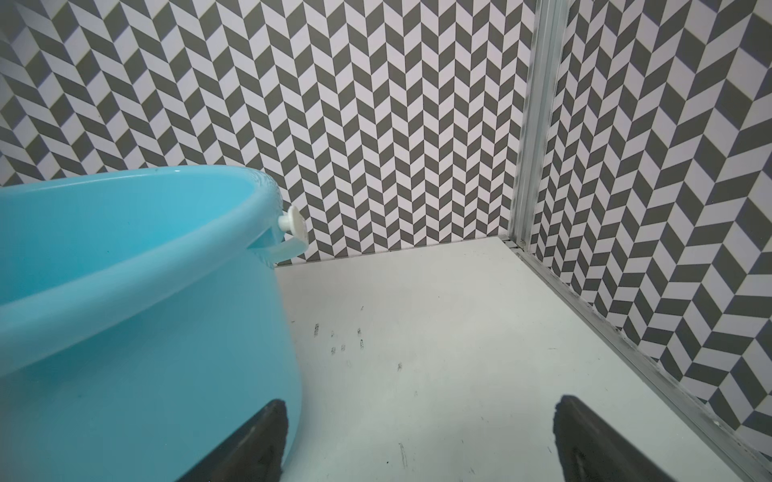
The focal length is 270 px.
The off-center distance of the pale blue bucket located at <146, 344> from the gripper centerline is 9.1 cm to the left.
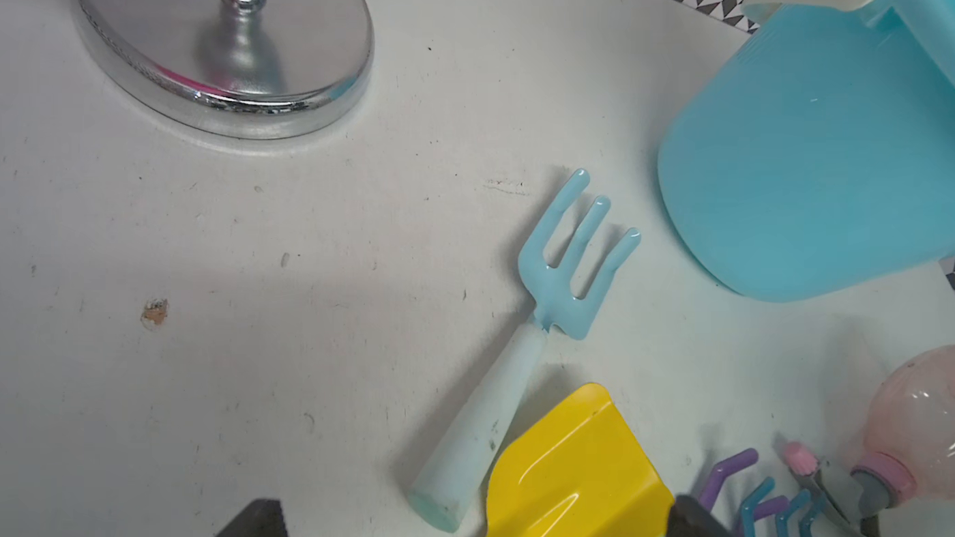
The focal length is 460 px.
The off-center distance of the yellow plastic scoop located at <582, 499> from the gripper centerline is 6.6 cm to the right.
